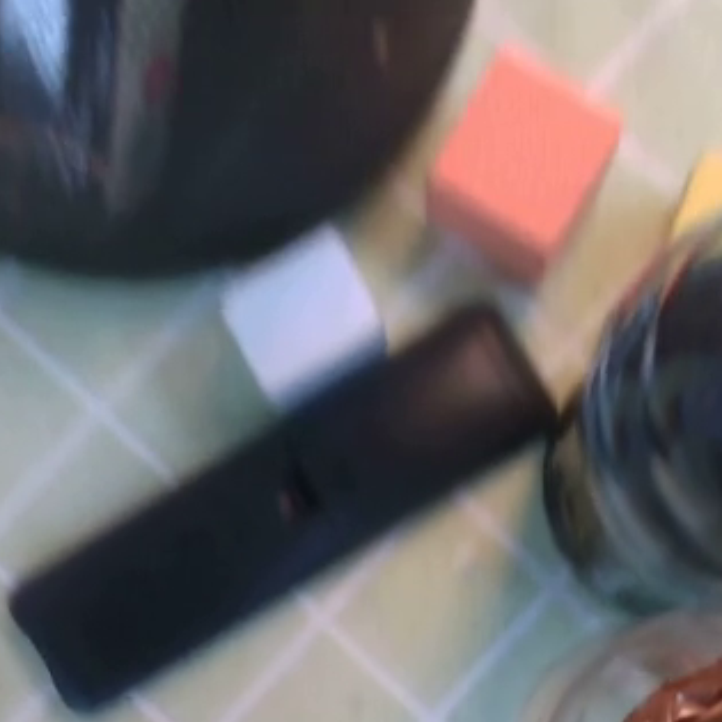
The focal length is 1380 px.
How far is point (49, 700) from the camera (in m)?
0.362
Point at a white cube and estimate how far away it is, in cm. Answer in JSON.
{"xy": [303, 312], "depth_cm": 33.0}
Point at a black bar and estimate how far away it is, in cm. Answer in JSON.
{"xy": [287, 496], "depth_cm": 34.8}
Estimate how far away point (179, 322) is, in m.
0.364
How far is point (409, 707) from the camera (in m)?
0.361
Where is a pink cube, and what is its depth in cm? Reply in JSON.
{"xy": [519, 161], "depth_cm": 33.0}
